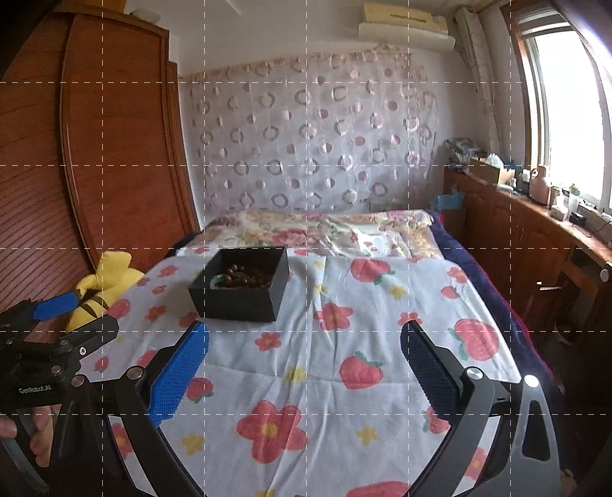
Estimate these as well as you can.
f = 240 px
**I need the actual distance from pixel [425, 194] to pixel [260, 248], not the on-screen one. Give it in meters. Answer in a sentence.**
The actual distance between pixel [425, 194] and pixel [260, 248] is close to 2.07 m.

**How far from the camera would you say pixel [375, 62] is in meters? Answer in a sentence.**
In this image, the depth of pixel [375, 62] is roughly 1.45 m.

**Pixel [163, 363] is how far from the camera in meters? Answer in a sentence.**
The z-distance from the camera to pixel [163, 363] is 0.07 m.

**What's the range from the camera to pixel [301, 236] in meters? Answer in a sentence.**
The depth of pixel [301, 236] is 1.24 m.

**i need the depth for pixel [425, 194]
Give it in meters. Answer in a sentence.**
Measured from the camera, pixel [425, 194] is 1.97 m away.

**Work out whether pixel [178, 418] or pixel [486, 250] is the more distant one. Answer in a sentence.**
In terms of distance to the camera, between pixel [178, 418] and pixel [486, 250] the larger belongs to pixel [486, 250].

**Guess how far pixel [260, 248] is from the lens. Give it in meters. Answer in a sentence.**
The distance between the camera and pixel [260, 248] comes out to 0.40 m.

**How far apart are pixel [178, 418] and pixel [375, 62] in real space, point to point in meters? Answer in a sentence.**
The estimated distance from pixel [375, 62] to pixel [178, 418] is 2.38 m.

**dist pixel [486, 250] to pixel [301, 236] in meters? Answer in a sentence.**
A straight line from pixel [486, 250] to pixel [301, 236] would be 1.30 m long.

